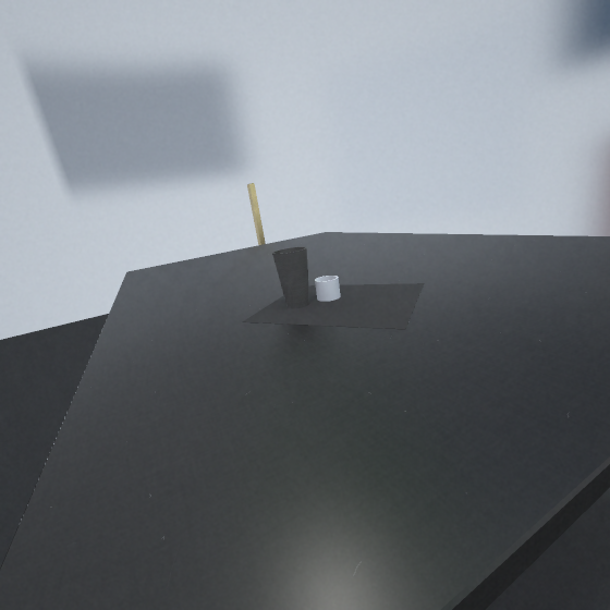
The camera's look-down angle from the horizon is 18 degrees.
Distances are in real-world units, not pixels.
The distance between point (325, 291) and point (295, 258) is 0.09 metres.
